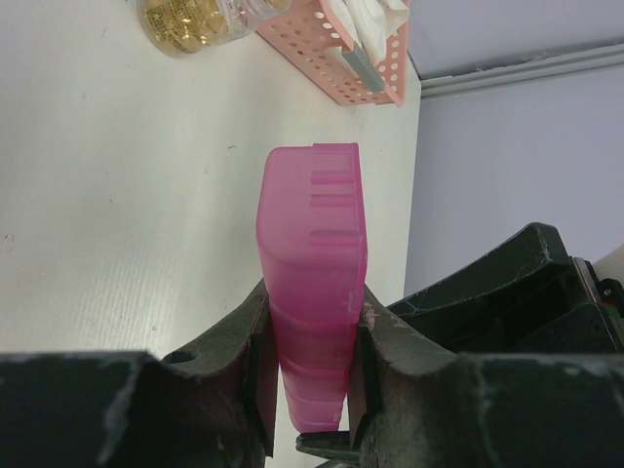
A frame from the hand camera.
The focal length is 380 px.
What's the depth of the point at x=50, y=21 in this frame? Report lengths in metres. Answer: The camera is 0.204 m from the point at x=50, y=21.
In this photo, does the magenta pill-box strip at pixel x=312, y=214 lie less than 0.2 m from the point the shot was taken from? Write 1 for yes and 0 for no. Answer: 1
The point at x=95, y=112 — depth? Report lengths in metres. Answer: 0.225 m or so.
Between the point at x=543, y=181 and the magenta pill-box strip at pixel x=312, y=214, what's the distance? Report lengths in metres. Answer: Best guess: 0.763 m.
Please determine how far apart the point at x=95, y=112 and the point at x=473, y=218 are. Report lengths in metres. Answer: Somewhere around 0.698 m.
